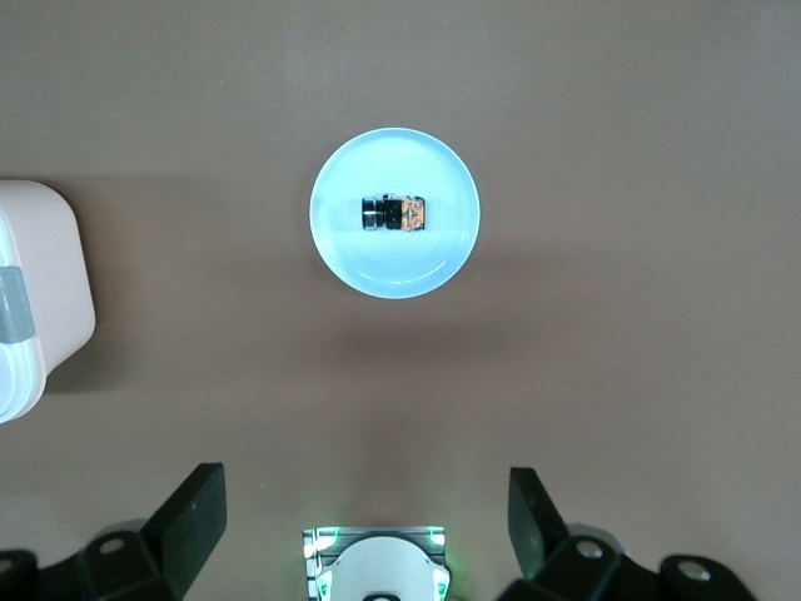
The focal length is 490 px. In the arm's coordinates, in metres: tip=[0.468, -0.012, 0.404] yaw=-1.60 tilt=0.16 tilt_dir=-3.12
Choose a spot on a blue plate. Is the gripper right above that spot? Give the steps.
Blue plate: pixel (388, 263)
Going straight down, the gripper lands at: (387, 259)
Offset right in the image: about 0.001 m
Offset up in the image: about -0.005 m
Image right, in the arm's axes = (cos(yaw), sin(yaw)) = (cos(-1.60), sin(-1.60)) = (-0.029, -1.000)
Image up, in the arm's axes = (-sin(yaw), cos(yaw)) = (1.000, -0.029)
Move = offset right * image right + offset up * image up = 0.001 * (-0.029, -1.000) + (-0.005) * (1.000, -0.029) = (-0.005, -0.001) m
Goal = tip + move = (0.468, -0.012) + (-0.005, -0.001) = (0.463, -0.013) m
Distance to move = sqrt((-0.005)^2 + (-0.001)^2) = 0.005 m
Lined up (within 0.02 m)? 0.005 < 0.02, so yes
